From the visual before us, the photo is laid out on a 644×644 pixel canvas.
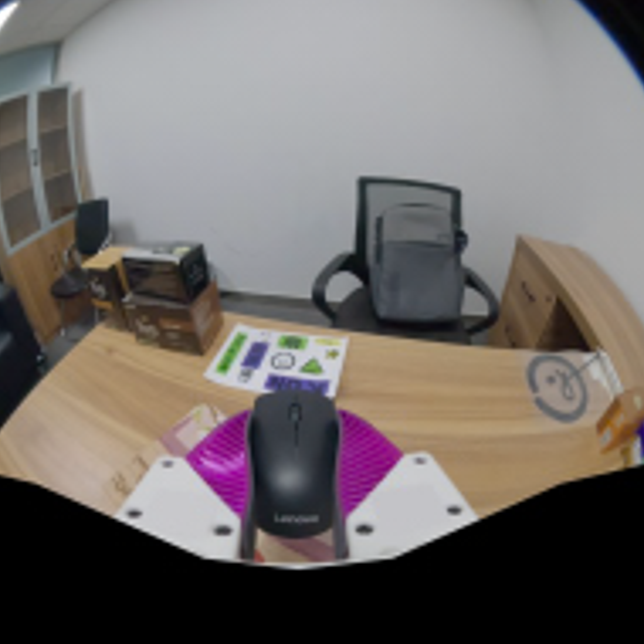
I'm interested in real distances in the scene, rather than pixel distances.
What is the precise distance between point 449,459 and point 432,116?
4.751 feet

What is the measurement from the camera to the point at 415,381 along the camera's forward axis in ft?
1.402

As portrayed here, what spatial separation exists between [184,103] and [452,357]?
5.883 ft

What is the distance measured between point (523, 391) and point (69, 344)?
2.394 m

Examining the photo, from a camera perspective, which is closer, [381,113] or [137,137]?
[381,113]

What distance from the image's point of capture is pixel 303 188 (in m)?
1.460

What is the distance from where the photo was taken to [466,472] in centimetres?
29.8

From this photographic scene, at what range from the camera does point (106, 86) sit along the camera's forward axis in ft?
3.549

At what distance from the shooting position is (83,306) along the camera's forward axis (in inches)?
70.85

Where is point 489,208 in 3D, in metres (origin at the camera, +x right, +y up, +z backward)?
(0.909, 0.579, -1.309)

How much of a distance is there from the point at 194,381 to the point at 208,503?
1.246 ft

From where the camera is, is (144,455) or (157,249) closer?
(144,455)

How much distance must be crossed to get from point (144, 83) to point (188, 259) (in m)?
1.793

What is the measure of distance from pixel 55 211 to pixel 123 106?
0.968m

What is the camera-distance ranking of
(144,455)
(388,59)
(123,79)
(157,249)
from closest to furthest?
(144,455) < (157,249) < (388,59) < (123,79)

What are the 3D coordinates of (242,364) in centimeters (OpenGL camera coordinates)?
(-12.4, -6.8, -45.5)

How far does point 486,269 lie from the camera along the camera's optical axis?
4.947ft

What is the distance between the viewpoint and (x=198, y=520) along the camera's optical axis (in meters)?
0.065

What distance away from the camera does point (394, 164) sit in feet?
4.258

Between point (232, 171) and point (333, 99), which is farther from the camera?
point (232, 171)

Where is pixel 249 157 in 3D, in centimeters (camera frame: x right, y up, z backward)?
(-38.3, 88.5, -139.3)

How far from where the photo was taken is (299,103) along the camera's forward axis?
1.179m

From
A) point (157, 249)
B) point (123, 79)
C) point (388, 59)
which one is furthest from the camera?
point (123, 79)
